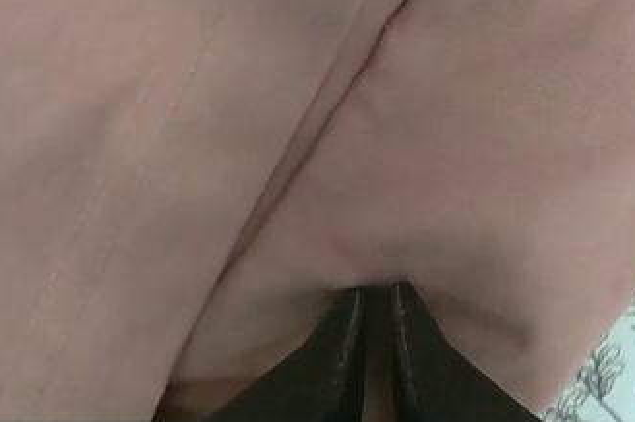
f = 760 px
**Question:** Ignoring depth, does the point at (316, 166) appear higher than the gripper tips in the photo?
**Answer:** Yes.

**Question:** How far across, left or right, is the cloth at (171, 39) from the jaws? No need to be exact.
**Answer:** 34 mm to the left or so.

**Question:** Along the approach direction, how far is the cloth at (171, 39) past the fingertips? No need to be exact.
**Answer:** Approx. 20 mm.

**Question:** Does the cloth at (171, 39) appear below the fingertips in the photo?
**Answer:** No.

